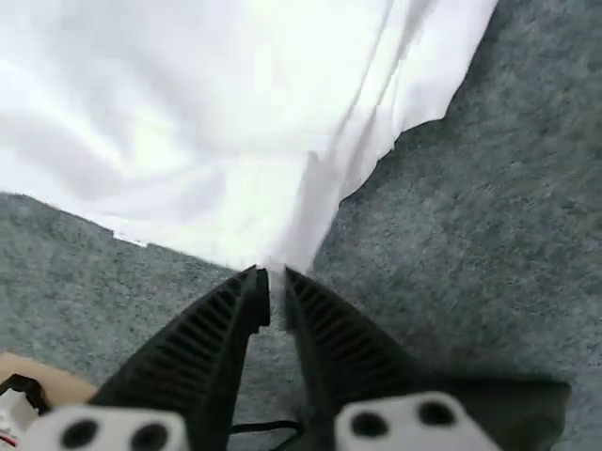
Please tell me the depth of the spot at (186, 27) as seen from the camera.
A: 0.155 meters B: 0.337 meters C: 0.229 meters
A
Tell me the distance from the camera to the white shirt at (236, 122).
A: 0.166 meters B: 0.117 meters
A
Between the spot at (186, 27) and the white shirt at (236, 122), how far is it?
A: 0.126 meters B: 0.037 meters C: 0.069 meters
B
